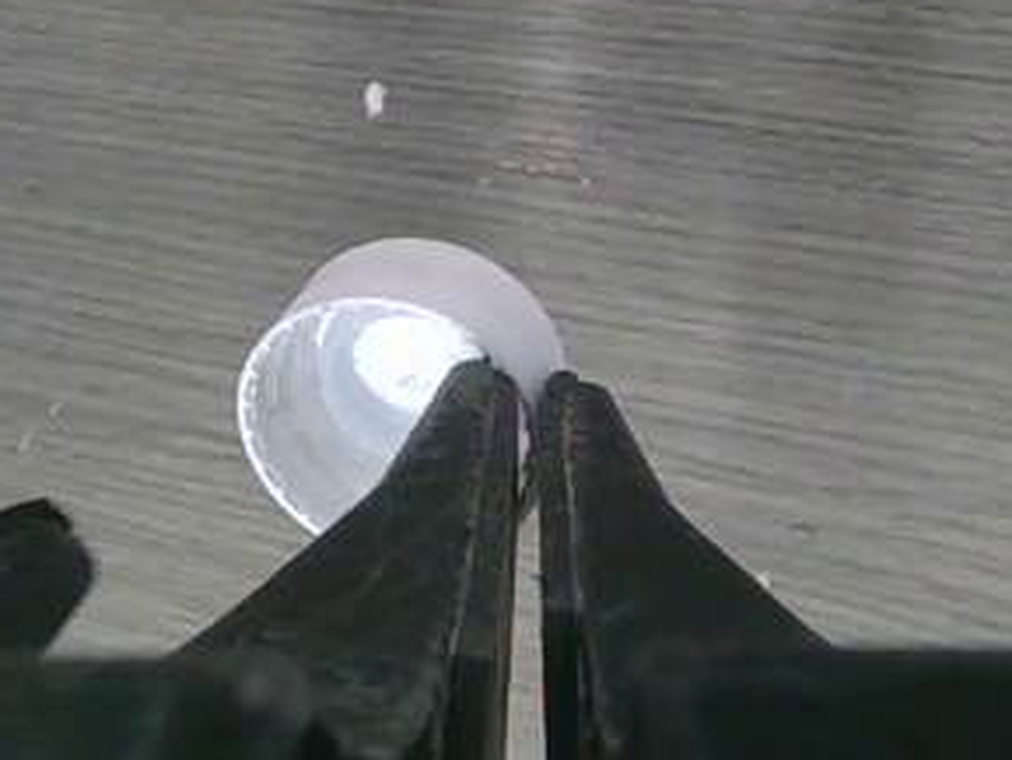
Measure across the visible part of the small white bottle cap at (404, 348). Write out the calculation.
True span ~ 3.1 cm
Endpoints: (244, 443), (515, 283)
Span in the image = sqrt((515 - 244)**2 + (443 - 283)**2) = 315 px
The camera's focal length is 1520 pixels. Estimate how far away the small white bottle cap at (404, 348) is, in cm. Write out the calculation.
Distance = focal length * true span / span in the image = 1520 * 3.1 / 315 = 15.0 cm
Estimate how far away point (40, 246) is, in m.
0.263
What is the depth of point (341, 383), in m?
0.149
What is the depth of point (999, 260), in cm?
20.3
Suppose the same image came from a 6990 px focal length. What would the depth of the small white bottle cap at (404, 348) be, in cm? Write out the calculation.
Distance = focal length * true span / span in the image = 6990 * 3.1 / 315 = 68.8 cm
